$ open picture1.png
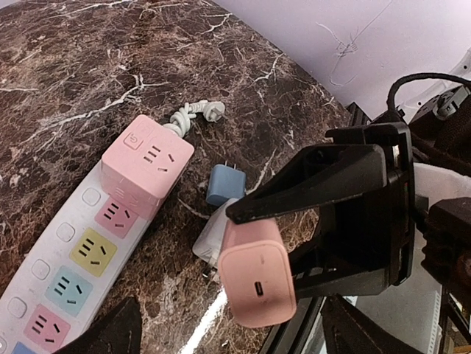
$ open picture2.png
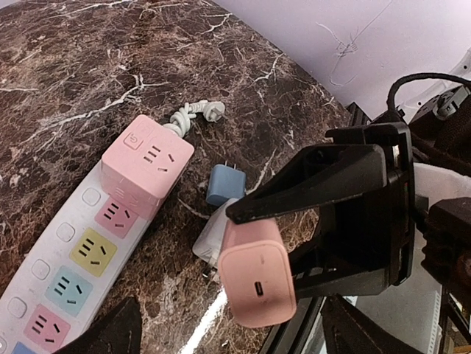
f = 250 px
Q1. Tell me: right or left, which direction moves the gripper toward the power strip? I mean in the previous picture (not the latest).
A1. Left.

